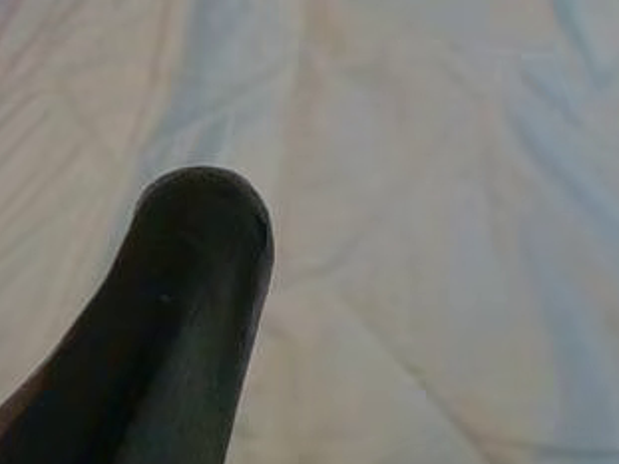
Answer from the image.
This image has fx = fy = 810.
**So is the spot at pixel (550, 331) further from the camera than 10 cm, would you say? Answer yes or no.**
Yes.

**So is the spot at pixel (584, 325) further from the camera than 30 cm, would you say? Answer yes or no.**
No.

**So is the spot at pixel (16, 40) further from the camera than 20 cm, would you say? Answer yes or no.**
Yes.

